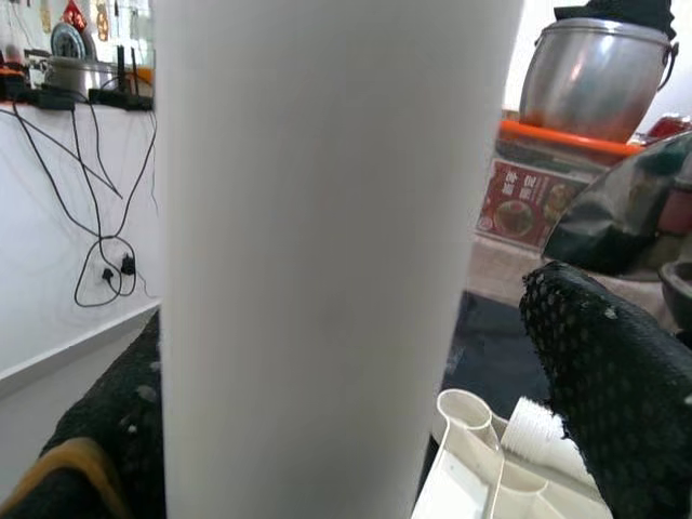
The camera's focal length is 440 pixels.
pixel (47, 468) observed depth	0.051 m.
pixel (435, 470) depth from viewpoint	0.393 m.
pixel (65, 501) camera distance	0.049 m.
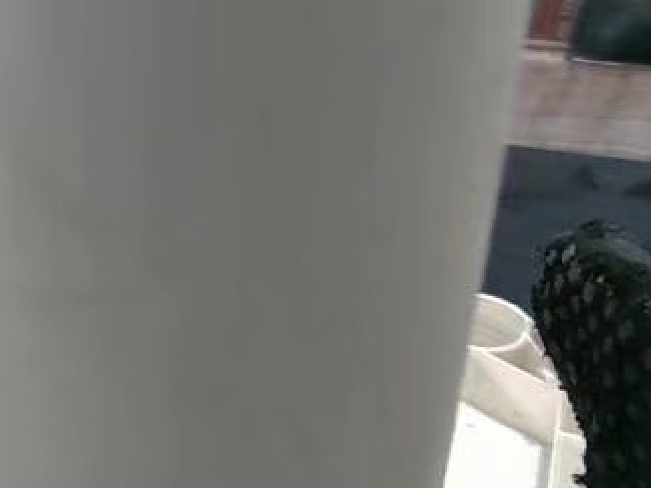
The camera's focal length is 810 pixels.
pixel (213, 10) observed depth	0.043 m.
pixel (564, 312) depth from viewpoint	0.096 m.
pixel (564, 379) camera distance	0.095 m.
